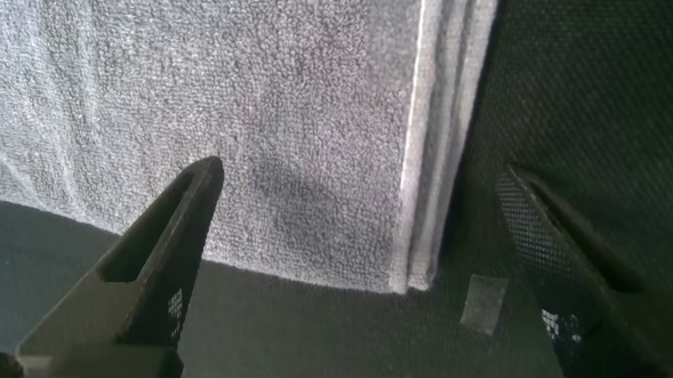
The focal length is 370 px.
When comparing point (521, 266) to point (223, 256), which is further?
point (223, 256)

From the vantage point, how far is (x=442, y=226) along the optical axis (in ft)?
0.460

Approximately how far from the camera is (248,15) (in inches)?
4.80

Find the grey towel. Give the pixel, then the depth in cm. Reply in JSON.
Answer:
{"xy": [227, 94], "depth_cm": 13.6}

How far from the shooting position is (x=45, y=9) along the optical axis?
144 mm

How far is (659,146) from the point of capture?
4.42 inches

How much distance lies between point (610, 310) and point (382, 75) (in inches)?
3.33

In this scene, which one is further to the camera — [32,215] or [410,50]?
[32,215]

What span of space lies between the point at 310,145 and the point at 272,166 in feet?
0.057

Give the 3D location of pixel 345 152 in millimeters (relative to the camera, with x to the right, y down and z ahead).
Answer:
(3, -13, 133)

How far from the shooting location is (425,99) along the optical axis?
0.388ft

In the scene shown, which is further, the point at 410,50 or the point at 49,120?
the point at 49,120

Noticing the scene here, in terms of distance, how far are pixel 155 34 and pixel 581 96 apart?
0.473ft

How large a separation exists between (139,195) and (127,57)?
0.199ft

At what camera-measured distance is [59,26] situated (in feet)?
0.477

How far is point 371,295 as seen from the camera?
171 mm

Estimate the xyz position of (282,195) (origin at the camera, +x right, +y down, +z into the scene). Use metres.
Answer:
(-0.021, 0.003, 0.145)

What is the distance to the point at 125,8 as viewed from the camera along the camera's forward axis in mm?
133
